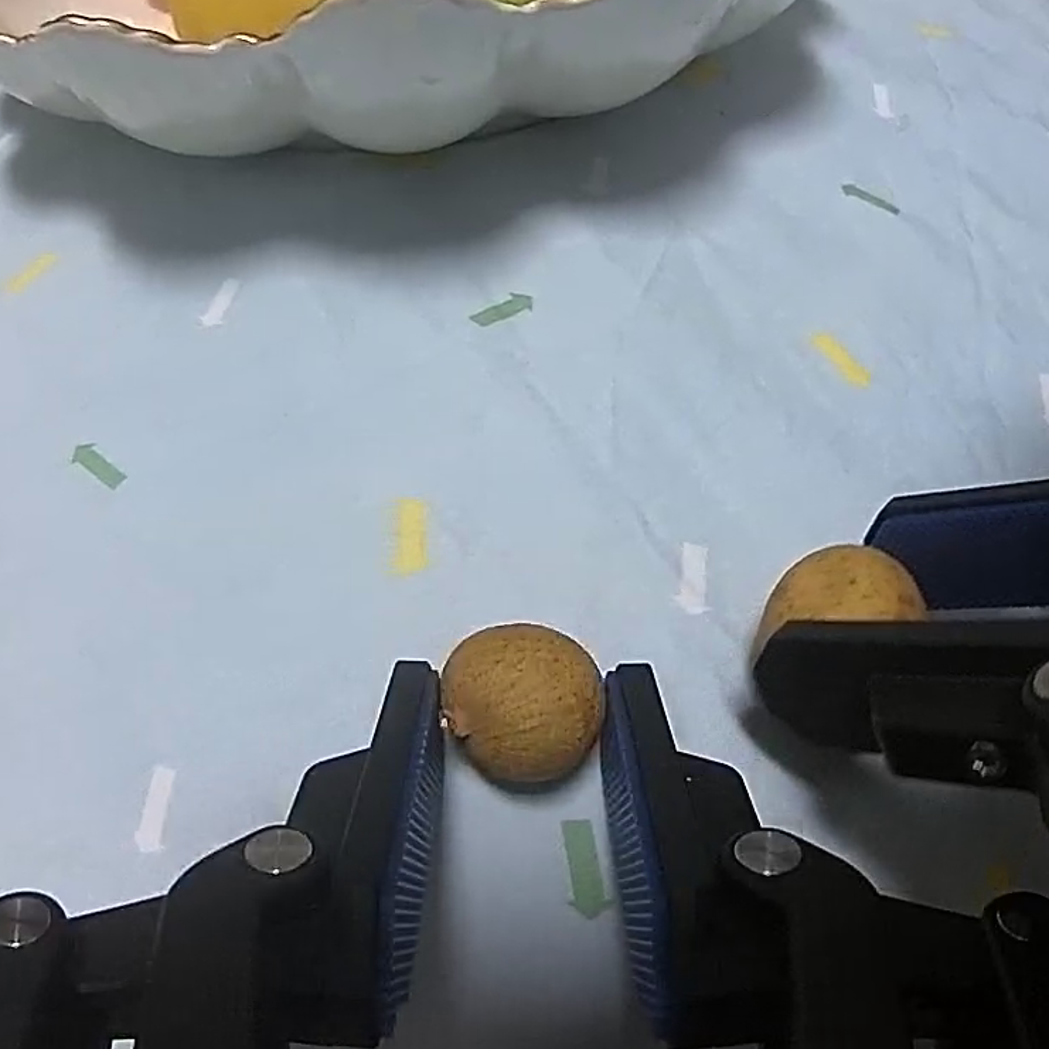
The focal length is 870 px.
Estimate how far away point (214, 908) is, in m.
0.07
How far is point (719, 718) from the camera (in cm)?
12.8
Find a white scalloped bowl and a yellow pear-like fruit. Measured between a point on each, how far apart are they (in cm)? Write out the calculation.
White scalloped bowl: at (408, 58), depth ≈ 14.6 cm
Yellow pear-like fruit: at (518, 691), depth ≈ 11.0 cm
Difference in the image plane ≈ 10.6 cm
Depth difference = 14.6 − 11.0 = 3.6 cm
Straight-line distance = √(difference in the image plane² + depth difference²) = √(10.6² + 3.6²) = 11.2 cm
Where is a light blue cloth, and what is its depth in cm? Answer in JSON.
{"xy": [38, 480], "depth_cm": 15.4}
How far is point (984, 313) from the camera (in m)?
0.18
